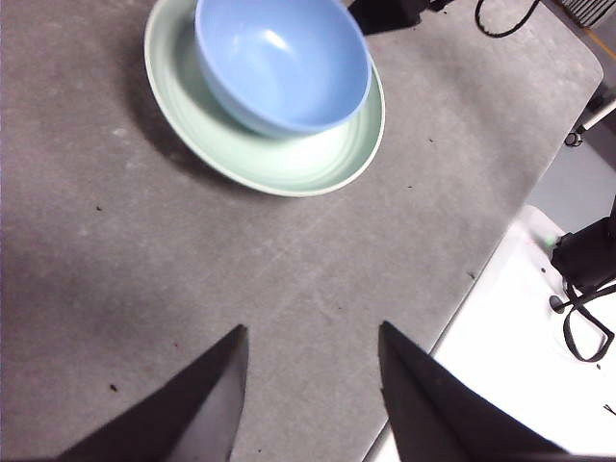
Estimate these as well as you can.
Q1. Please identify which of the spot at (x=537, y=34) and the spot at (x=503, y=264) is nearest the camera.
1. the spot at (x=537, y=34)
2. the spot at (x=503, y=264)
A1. 2.

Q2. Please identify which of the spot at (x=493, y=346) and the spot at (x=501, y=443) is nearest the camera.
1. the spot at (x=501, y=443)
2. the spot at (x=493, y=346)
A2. 1.

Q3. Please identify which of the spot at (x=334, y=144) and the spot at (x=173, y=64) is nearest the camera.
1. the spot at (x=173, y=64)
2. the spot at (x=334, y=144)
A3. 1.

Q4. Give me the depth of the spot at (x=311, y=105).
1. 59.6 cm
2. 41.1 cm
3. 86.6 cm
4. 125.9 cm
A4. 2.

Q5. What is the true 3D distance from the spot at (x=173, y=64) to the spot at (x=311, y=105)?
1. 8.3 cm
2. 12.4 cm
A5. 2.

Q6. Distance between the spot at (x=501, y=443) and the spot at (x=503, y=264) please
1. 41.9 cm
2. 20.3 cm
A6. 1.

